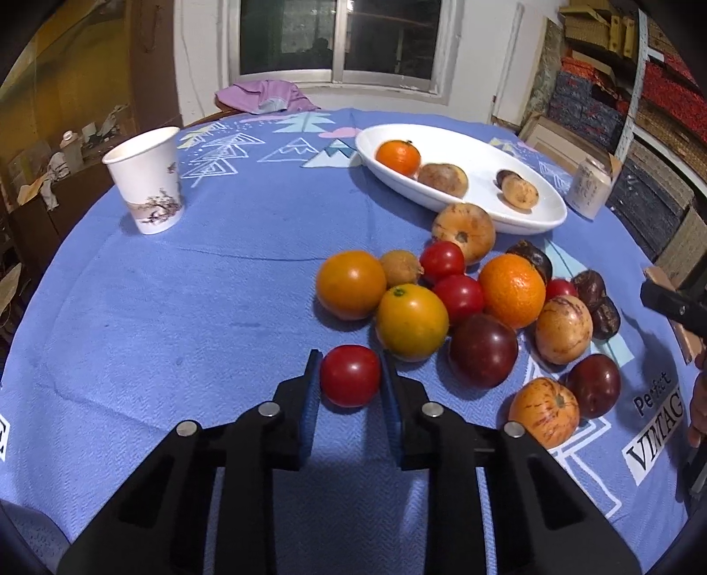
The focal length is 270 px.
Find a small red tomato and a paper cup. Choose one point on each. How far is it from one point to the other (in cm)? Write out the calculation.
Small red tomato: at (350, 375), depth ~ 10.9 cm
Paper cup: at (148, 181), depth ~ 16.3 cm
Offset across the image ~ 20.5 cm
Depth offset = 16.3 - 10.9 = 5.4 cm
Distance = sqrt(offset across the image**2 + depth offset**2) = sqrt(20.5**2 + 5.4**2) = 21.2 cm
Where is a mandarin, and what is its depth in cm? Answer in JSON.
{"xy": [397, 157], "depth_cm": 22.9}
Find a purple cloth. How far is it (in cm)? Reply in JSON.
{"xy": [265, 94], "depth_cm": 81.2}
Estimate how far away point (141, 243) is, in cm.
18.7
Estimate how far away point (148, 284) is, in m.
0.159
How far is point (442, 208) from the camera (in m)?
0.201
